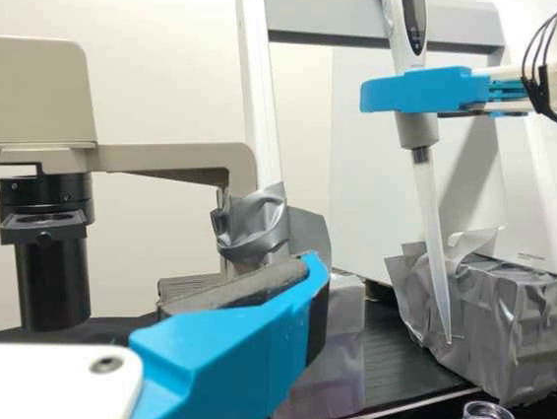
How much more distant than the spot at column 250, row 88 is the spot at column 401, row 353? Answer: ~0.151 metres
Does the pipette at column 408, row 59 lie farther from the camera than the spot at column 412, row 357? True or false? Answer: false
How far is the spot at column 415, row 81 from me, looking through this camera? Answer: ~0.323 metres
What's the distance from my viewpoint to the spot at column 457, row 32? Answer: ~0.430 metres
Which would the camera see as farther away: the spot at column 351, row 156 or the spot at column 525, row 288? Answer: the spot at column 351, row 156
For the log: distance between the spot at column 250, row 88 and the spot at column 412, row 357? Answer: ~0.350 metres
